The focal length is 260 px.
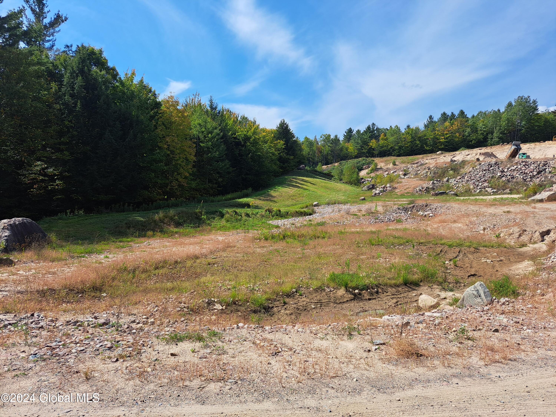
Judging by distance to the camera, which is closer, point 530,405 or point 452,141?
point 530,405

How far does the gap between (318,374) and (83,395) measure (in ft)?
12.0

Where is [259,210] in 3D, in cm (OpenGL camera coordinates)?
(-201, -26, -2878)

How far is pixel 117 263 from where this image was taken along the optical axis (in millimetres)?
10867

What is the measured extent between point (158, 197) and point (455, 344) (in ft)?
102

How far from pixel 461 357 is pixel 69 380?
6.85 metres

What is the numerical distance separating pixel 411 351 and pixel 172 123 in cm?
3558

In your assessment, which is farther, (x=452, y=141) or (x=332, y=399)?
(x=452, y=141)

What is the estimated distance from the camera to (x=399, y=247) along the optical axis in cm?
1544

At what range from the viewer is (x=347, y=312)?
8211mm

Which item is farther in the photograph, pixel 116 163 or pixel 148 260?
pixel 116 163

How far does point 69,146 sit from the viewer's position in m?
21.1

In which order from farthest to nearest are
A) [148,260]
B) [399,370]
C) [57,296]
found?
[148,260]
[57,296]
[399,370]

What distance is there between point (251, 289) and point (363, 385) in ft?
18.3

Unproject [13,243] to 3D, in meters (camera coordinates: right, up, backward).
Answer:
(-12.04, -1.61, -11.74)

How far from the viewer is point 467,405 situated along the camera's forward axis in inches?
144

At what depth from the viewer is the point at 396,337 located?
5.72 m

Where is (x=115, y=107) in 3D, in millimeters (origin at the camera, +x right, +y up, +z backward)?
(-14730, 9189, -23484)

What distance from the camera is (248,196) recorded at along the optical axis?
39344 millimetres

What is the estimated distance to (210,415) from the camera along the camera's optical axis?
11.6ft

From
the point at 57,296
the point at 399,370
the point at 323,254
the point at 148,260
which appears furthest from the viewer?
the point at 323,254

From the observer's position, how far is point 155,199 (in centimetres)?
3012

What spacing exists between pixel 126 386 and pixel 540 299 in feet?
35.3
